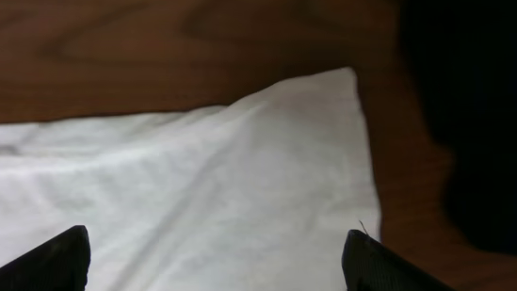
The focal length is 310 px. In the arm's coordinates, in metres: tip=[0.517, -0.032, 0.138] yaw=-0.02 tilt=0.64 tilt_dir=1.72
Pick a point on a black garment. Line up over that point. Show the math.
Black garment: pixel (460, 11)
Spot straight below the gripper: (240, 223)
Gap right in the image ≈ 0.159 m
Gap up in the image ≈ 0.148 m
Image right, in the arm's axes = (cos(yaw), sin(yaw)) = (cos(-0.02), sin(-0.02)) = (1.000, -0.020)
Image up, in the arm's axes = (-sin(yaw), cos(yaw)) = (0.020, 1.000)
Move = gap right · image right + gap up · image up = 0.159 · (1.000, -0.020) + 0.148 · (0.020, 1.000) = (0.162, 0.145) m
Goal = tip + move = (0.517, -0.032) + (0.162, 0.145) = (0.679, 0.113) m
Distance to move = √(0.162² + 0.145²) = 0.217 m
Already lined up (within 0.02 m)? 0.217 ≥ 0.02, so no
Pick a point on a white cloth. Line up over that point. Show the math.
White cloth: pixel (218, 194)
Spot straight below the gripper: (240, 223)
Gap right in the image ≈ -0.017 m
Gap up in the image ≈ 0.023 m
Image right, in the arm's axes = (cos(yaw), sin(yaw)) = (cos(-0.02), sin(-0.02)) = (1.000, -0.020)
Image up, in the arm's axes = (-sin(yaw), cos(yaw)) = (0.020, 1.000)
Move = gap right · image right + gap up · image up = -0.017 · (1.000, -0.020) + 0.023 · (0.020, 1.000) = (-0.017, 0.023) m
Goal = tip + move = (0.517, -0.032) + (-0.017, 0.023) = (0.500, -0.009) m
Distance to move = √((-0.017)² + 0.023²) = 0.029 m
Already lined up (within 0.02 m)? 0.029 ≥ 0.02, so no
